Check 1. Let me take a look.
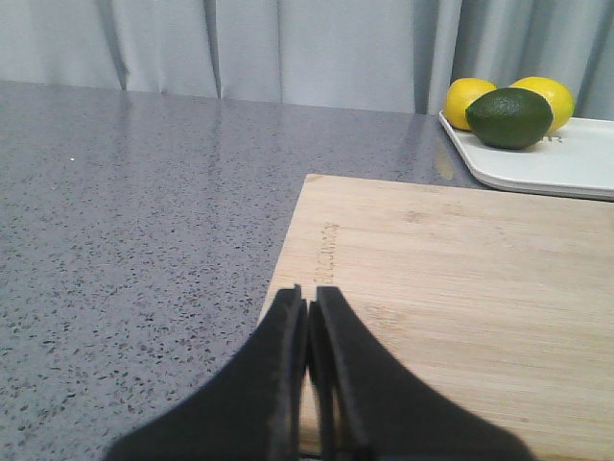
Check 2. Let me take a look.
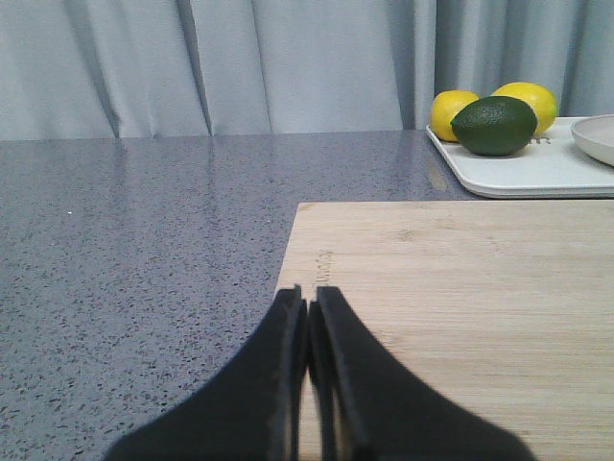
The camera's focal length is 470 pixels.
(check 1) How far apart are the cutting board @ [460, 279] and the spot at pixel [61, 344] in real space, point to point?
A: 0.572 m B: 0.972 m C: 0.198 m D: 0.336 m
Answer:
C
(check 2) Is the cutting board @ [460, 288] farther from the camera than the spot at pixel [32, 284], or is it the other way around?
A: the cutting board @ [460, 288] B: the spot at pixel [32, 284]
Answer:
B
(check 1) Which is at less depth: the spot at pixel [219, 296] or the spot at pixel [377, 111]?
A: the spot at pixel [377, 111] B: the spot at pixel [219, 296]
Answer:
B
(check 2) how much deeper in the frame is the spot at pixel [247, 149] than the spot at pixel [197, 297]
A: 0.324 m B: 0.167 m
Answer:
A
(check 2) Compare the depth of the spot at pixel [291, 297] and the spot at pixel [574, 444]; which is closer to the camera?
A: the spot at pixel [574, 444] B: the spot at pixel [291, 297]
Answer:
B
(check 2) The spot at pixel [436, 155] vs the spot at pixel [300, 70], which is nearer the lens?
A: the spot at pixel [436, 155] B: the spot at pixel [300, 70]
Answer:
A
